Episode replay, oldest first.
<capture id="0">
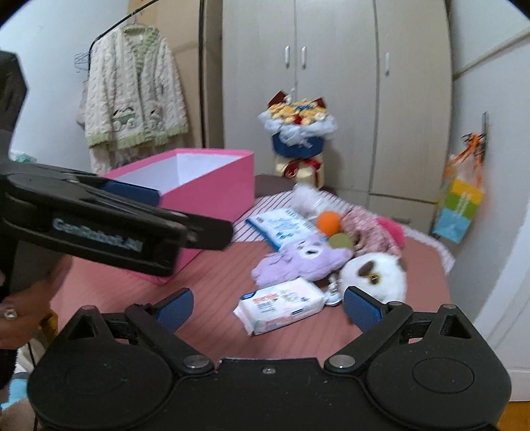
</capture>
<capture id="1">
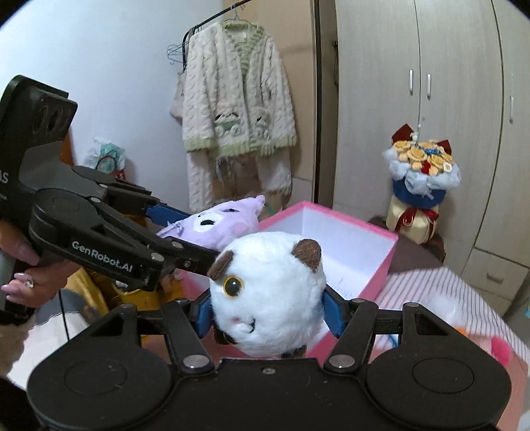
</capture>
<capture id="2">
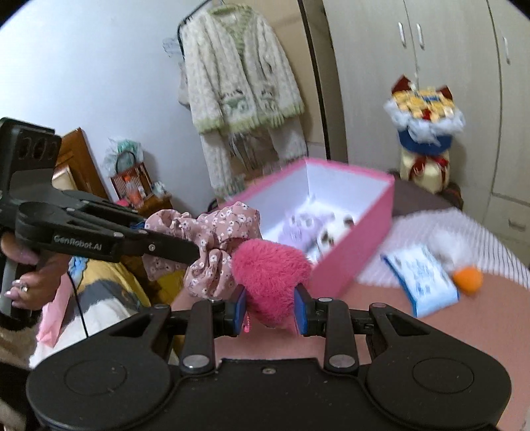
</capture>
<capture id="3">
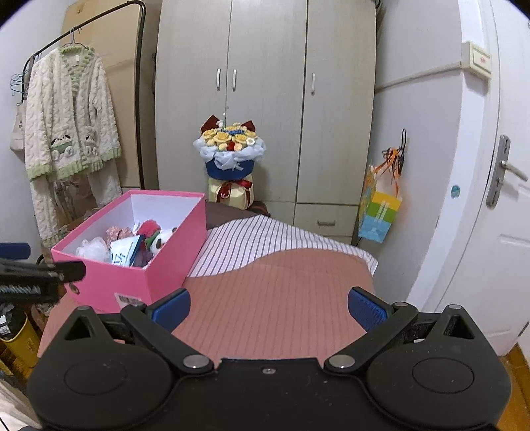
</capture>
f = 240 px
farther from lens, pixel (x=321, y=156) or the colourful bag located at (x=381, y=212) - pixel (x=321, y=156)
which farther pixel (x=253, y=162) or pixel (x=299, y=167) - pixel (x=299, y=167)
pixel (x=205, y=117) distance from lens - 101.6 centimeters
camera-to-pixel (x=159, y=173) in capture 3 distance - 112.2 centimeters
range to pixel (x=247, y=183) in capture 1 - 156.7 centimeters
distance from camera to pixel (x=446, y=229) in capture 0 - 61.6 centimeters
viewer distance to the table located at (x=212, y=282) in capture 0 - 29.5 centimeters
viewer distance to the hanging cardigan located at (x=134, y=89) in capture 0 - 87.8 centimeters
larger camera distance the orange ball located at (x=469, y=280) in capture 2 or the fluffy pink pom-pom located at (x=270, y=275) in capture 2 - the orange ball
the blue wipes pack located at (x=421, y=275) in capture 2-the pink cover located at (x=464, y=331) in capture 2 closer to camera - the pink cover
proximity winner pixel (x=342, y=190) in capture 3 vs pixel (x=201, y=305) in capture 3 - pixel (x=201, y=305) in capture 3
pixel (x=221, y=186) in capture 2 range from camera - 117.4 centimeters
